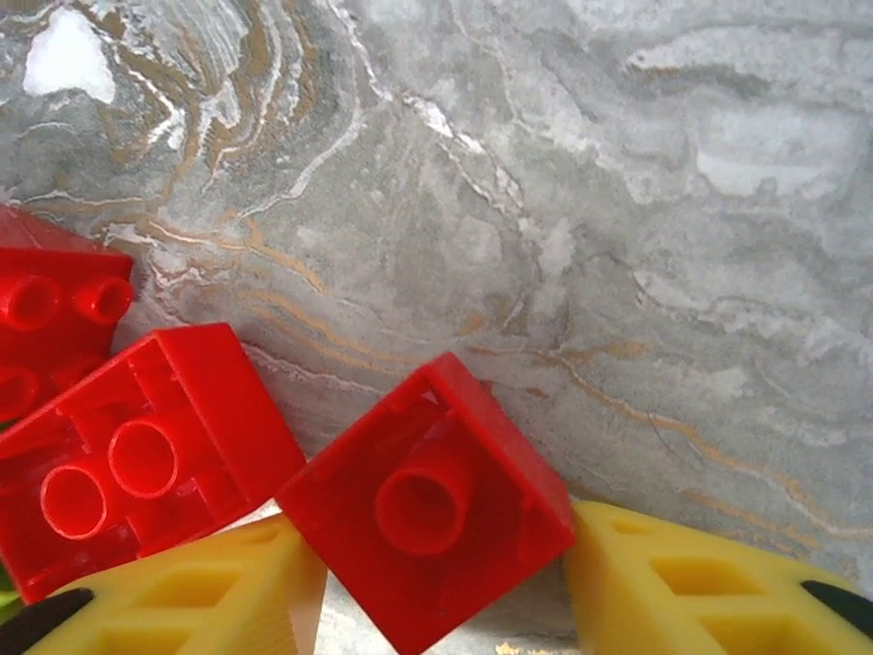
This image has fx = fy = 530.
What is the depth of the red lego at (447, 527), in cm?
7.3
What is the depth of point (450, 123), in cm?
9.4
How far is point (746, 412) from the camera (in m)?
0.088
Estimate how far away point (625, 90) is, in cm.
8.8
